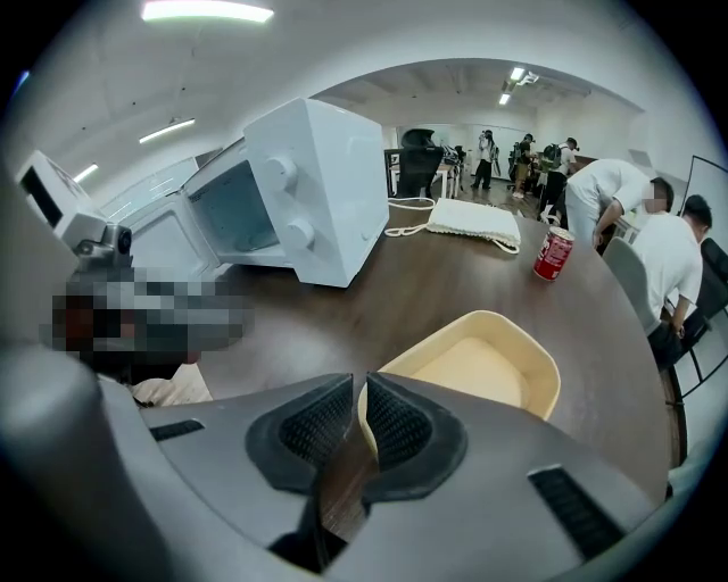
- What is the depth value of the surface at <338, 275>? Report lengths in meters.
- 0.242 m
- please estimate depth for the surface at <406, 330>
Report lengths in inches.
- 8.0 in
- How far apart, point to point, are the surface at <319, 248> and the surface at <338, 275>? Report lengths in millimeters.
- 48 mm
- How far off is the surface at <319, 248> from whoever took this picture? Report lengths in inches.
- 8.6 in
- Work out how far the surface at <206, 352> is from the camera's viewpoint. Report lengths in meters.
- 0.211 m
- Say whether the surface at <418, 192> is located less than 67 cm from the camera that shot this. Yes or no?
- No
